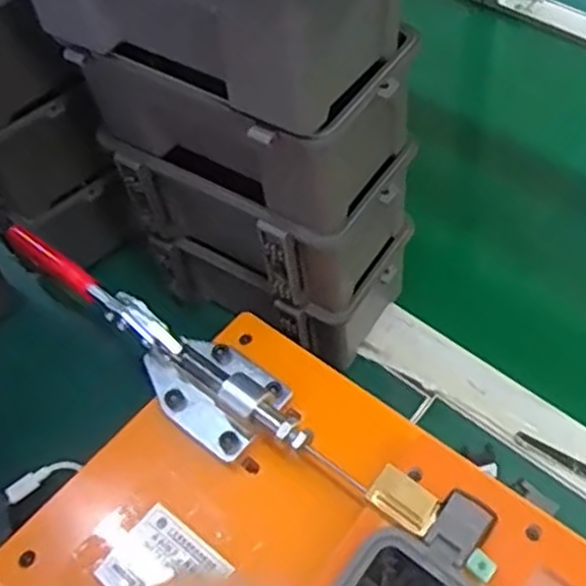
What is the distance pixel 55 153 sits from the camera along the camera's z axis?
0.476m

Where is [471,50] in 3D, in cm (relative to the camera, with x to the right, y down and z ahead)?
(21.1, -28.8, 79.5)

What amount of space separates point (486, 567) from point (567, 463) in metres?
0.162

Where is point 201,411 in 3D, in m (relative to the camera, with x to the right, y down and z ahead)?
(-0.046, 0.061, 0.402)

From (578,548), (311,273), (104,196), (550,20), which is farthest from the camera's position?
(550,20)

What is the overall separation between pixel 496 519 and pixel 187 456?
6.35 inches

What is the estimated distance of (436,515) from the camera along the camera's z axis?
1.098 feet

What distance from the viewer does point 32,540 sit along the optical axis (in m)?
0.383

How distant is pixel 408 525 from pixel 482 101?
2.171 feet

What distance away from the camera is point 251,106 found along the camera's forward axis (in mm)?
318

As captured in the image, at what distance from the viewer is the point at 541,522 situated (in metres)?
0.332

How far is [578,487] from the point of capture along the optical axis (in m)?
0.440

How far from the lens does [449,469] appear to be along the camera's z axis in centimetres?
35.2

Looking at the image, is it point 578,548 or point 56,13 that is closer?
point 578,548

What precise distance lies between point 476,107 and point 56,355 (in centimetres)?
57.9

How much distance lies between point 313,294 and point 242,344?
5.2cm

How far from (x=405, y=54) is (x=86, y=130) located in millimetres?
220

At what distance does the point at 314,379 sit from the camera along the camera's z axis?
416 mm

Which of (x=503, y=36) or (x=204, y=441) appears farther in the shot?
(x=503, y=36)

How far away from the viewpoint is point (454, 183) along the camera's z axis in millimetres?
949

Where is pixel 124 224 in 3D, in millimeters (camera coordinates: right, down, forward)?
(-123, -54, 555)

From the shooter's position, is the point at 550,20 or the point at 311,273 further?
the point at 550,20

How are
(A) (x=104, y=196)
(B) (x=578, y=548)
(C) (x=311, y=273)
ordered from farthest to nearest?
(A) (x=104, y=196)
(C) (x=311, y=273)
(B) (x=578, y=548)
